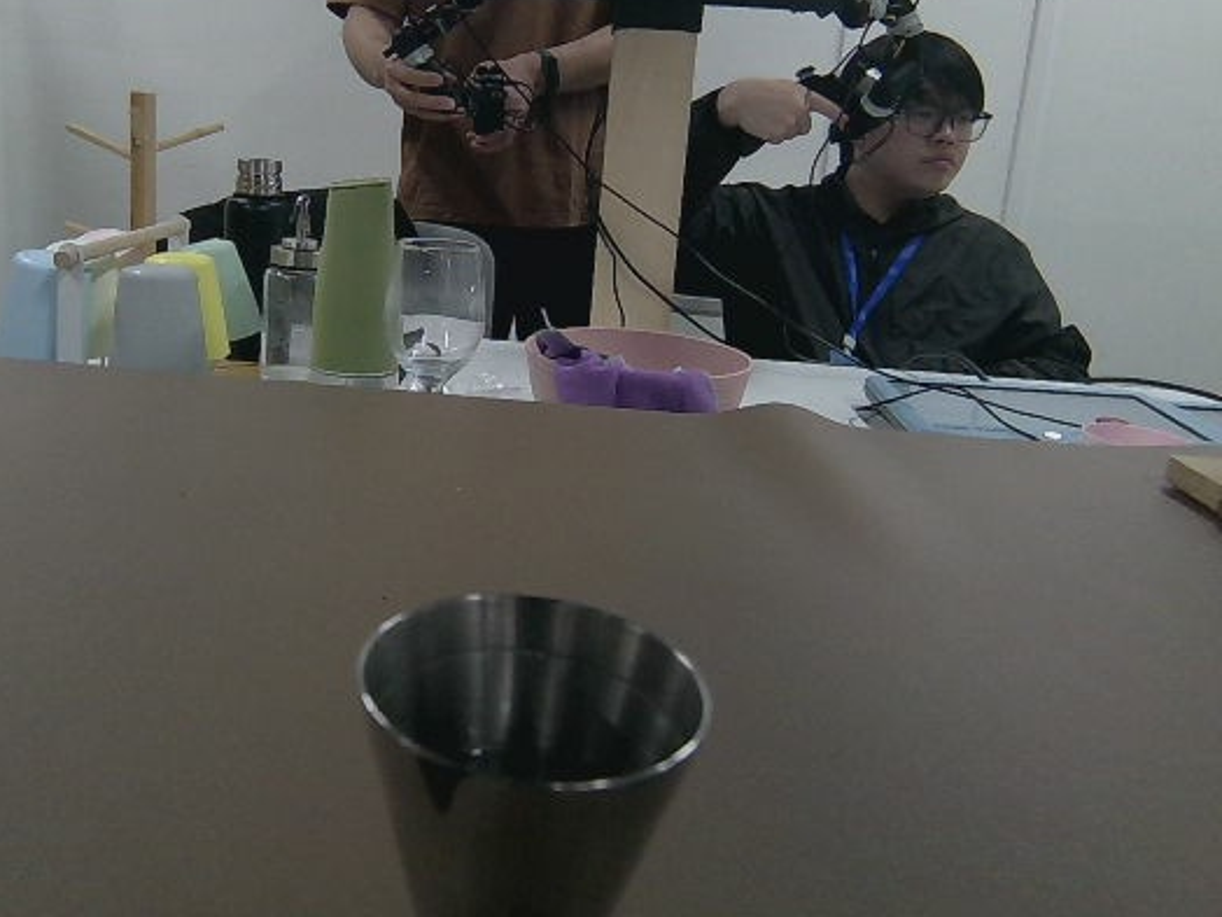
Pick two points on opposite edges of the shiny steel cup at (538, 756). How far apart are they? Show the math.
Physical size ≈ 4.1 cm
Edges: (376, 756), (693, 756)
Apparent size = 693 − 376 = 317 px
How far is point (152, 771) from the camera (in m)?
0.312
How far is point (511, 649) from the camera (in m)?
0.170
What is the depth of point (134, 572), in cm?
43.9
